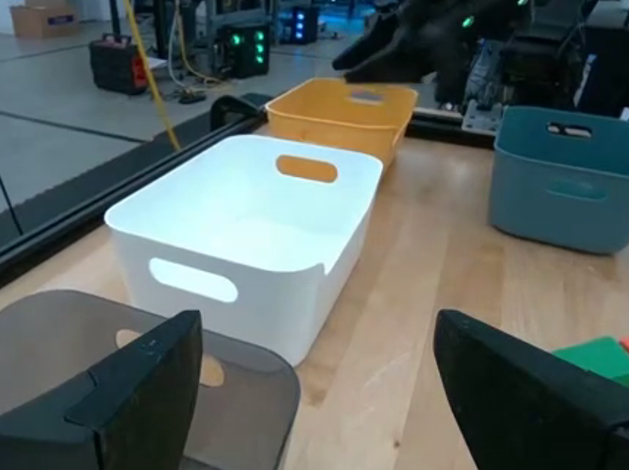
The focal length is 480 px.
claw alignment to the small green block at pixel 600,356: right: 18.3 cm, then down: 9.5 cm
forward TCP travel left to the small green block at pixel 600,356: 14.7 cm
